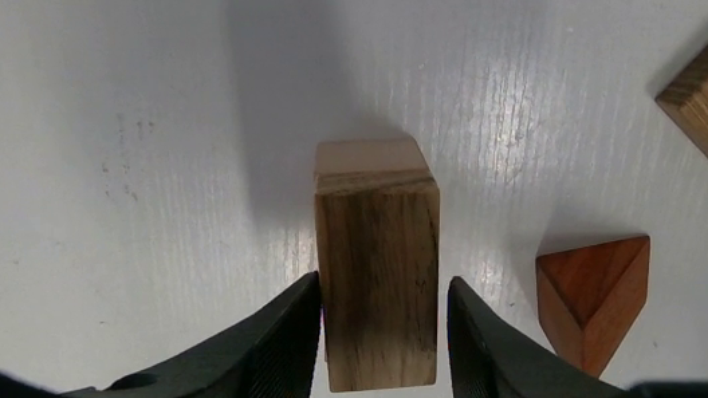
Which way must the upright tan block at (378, 272) move to reach the red wedge, left or right? Return JSON.
Answer: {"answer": "right"}
Compared with 0.04 m, is the upright tan block at (378, 272) narrower? Return JSON.
Answer: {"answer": true}
